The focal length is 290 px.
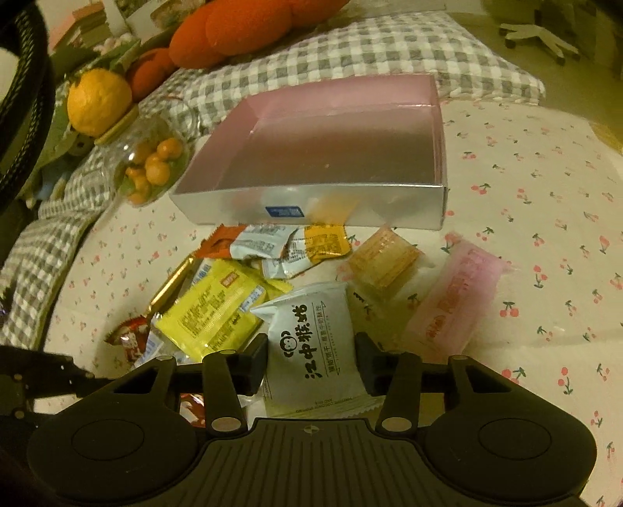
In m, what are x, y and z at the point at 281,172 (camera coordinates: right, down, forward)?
(-0.032, -0.101, 0.294)

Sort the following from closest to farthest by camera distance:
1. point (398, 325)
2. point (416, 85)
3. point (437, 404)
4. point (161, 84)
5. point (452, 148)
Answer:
1. point (437, 404)
2. point (398, 325)
3. point (452, 148)
4. point (416, 85)
5. point (161, 84)

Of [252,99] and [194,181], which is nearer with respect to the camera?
[194,181]

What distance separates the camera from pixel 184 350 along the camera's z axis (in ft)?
0.602

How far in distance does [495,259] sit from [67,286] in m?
0.511

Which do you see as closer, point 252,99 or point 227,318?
point 227,318

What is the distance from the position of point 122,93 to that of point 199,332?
0.330 metres

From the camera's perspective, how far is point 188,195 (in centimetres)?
25.0

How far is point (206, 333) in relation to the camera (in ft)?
0.598

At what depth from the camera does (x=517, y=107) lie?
25.3 cm

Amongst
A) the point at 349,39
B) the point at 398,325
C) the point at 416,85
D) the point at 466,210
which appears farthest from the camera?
the point at 349,39

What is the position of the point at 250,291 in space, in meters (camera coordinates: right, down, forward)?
(-0.043, 0.016, 0.201)

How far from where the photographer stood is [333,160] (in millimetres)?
280

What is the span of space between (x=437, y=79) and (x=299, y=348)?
13.84 inches

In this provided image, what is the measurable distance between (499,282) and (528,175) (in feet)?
0.407

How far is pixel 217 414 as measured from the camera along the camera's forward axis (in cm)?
6.0

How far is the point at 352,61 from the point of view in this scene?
0.303 m

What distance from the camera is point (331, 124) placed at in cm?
31.6

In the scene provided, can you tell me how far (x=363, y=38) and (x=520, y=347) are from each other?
1.318 ft

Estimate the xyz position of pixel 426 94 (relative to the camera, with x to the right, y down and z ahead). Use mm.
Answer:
(132, -202, 274)

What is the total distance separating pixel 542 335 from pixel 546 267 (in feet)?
0.173

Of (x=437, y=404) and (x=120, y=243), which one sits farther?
(x=120, y=243)

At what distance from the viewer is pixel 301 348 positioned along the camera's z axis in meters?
0.129
